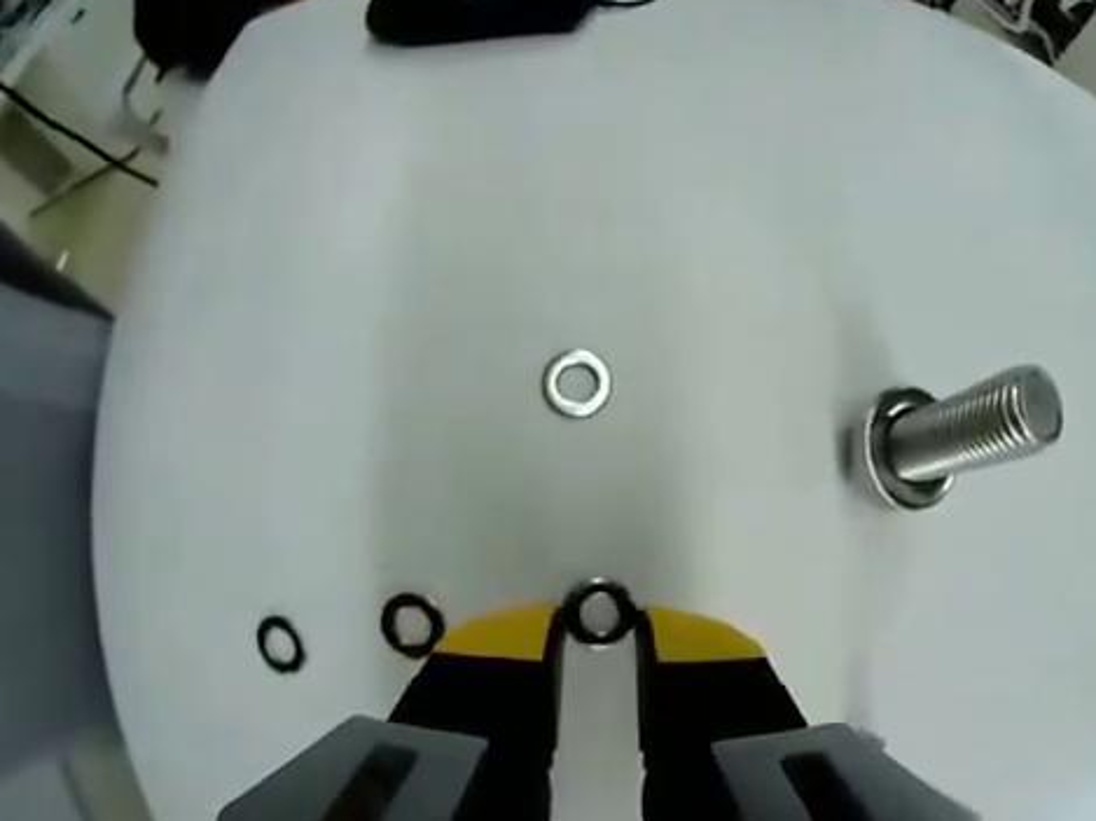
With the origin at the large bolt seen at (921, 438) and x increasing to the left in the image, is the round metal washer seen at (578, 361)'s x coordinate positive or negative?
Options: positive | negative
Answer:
positive
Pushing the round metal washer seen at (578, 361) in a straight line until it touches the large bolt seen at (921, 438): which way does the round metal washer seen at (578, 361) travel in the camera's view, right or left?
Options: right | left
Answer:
right
